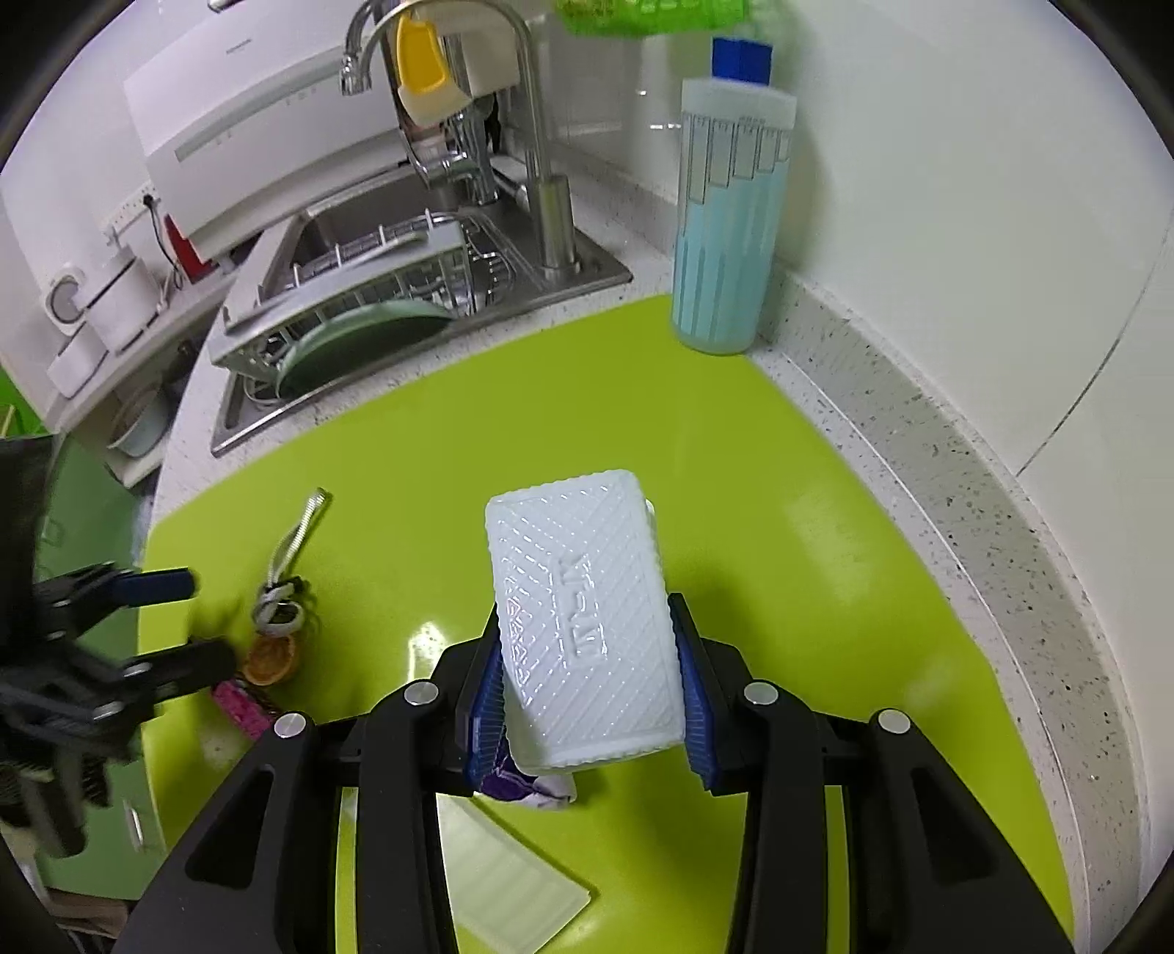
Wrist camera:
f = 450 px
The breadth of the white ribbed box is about 1.5 inches.
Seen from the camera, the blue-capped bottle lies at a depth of 8.0 inches.
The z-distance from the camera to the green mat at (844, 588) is 7.8 inches.
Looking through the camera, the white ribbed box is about 3.8 inches away.
